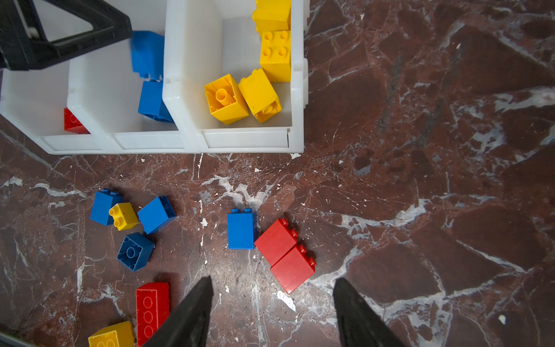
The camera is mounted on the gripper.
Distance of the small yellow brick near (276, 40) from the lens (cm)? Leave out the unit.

20.1

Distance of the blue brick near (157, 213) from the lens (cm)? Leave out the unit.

25.3

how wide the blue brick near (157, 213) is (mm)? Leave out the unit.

42

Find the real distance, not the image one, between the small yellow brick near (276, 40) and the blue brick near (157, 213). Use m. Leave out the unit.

0.240

